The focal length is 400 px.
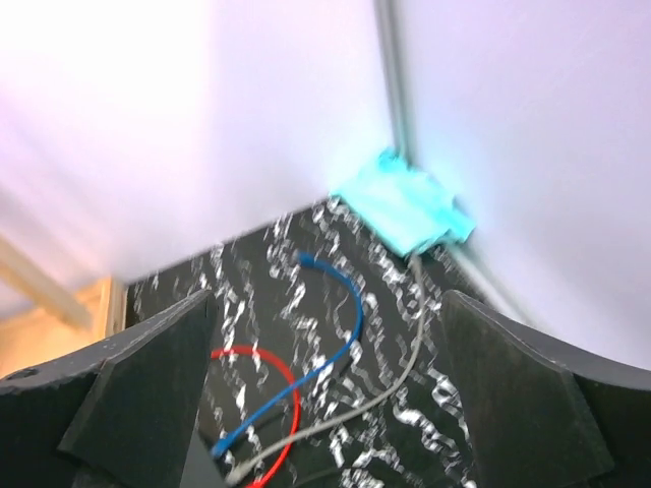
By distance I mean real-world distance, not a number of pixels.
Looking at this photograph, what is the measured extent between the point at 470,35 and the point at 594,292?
12.86 inches

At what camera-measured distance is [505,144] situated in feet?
1.598

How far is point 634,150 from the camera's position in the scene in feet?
1.073

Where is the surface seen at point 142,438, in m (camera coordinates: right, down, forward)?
(-0.044, 0.045, 0.092)

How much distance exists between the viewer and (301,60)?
63.3 centimetres

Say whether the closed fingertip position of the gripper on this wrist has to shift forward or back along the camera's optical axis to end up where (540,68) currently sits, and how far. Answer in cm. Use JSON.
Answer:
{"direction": "forward", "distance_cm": 23.6}

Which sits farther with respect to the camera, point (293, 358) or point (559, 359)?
point (293, 358)

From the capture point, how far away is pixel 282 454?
1.649ft

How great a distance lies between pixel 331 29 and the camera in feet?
2.027

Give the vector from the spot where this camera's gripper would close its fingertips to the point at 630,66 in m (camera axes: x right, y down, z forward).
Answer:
(0.233, -0.159, 0.154)

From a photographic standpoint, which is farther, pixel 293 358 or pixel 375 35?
pixel 375 35

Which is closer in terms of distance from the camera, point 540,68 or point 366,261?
point 540,68

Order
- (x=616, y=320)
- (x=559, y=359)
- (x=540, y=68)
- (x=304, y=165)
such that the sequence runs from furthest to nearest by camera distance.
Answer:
1. (x=304, y=165)
2. (x=616, y=320)
3. (x=540, y=68)
4. (x=559, y=359)

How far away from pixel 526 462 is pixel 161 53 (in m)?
0.639

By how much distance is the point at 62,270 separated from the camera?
73.6 cm

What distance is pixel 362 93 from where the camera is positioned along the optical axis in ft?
2.311

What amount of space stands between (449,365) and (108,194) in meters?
0.603

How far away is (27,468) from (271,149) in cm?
69.2

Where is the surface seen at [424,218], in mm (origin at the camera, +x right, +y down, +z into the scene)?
(165, -53, 691)

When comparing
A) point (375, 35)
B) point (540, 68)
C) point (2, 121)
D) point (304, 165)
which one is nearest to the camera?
point (540, 68)

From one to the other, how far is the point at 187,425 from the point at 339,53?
0.646 m

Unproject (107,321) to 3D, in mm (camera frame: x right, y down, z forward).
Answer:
(-379, 125, 673)

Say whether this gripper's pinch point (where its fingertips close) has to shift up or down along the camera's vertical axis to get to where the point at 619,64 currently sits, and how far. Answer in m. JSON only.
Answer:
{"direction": "up", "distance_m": 0.164}

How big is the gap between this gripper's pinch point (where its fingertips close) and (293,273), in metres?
0.563

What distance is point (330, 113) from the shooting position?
2.328 feet

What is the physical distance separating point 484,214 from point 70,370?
1.990 feet

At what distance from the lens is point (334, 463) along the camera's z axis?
1.584 ft
